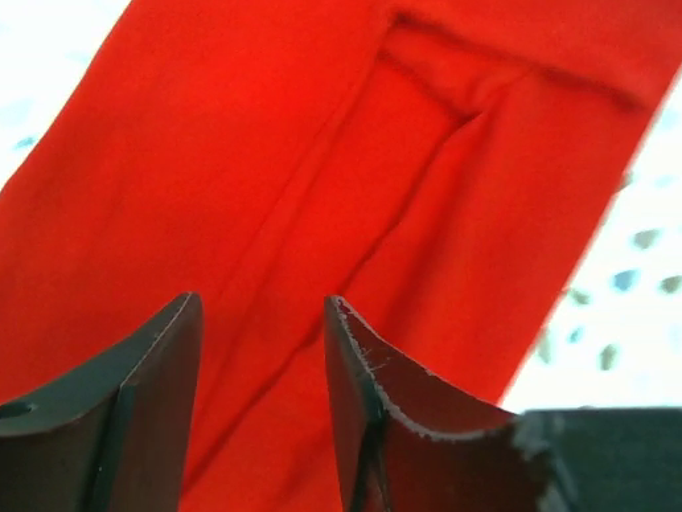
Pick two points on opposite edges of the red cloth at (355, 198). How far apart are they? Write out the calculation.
Real size ≈ 24.2 cm
Edge pixels: (106, 41), (543, 317)
Size in the image = √((543 - 106)² + (317 - 41)²) = 517 px
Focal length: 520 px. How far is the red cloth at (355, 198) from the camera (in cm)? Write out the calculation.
Depth = focal length × real size / size in the image = 520 × 24.2 / 517 = 24.3 cm
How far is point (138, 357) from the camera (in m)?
0.10
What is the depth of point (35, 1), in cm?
20.9
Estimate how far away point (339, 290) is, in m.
0.23
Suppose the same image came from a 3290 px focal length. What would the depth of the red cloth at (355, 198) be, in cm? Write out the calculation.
Depth = focal length × real size / size in the image = 3290 × 24.2 / 517 = 154.0 cm
